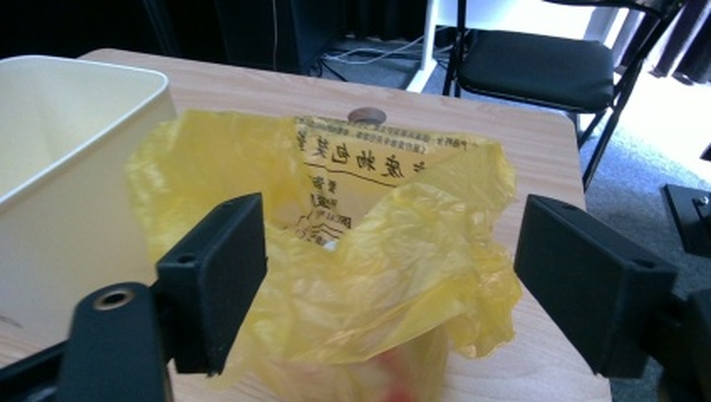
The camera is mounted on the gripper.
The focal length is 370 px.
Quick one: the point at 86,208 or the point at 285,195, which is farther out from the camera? point at 285,195
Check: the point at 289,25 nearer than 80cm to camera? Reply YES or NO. NO.
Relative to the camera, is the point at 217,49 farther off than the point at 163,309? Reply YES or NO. YES.
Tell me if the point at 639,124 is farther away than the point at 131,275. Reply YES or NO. YES.
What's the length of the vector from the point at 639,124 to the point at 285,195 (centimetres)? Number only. 174.4
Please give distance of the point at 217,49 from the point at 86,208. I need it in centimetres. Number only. 170.5
